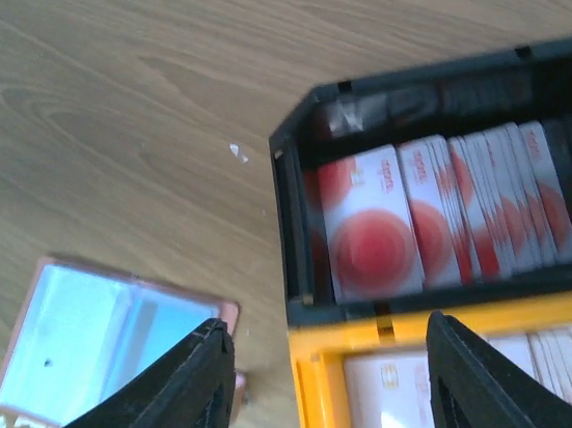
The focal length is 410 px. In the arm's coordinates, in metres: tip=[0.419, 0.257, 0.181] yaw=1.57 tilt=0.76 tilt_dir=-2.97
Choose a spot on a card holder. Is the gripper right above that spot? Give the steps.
Card holder: pixel (87, 337)
Spot straight below the gripper: (363, 330)
Error right in the image ≈ -0.193 m
Error up in the image ≈ -0.006 m
Image right, in the arm's axes = (cos(yaw), sin(yaw)) = (cos(1.57), sin(1.57)) = (0.001, 1.000)
Image up, in the arm's axes = (-sin(yaw), cos(yaw)) = (-1.000, 0.001)
Move = error right × image right + error up × image up = -0.193 × (0.001, 1.000) + (-0.006) × (-1.000, 0.001) = (0.006, -0.193) m
Target = tip + move = (0.419, 0.257) + (0.006, -0.193) = (0.425, 0.064) m
Length of the move = √(0.006² + (-0.193)²) = 0.193 m
Lined up (within 0.02 m)? 0.193 ≥ 0.02, so no
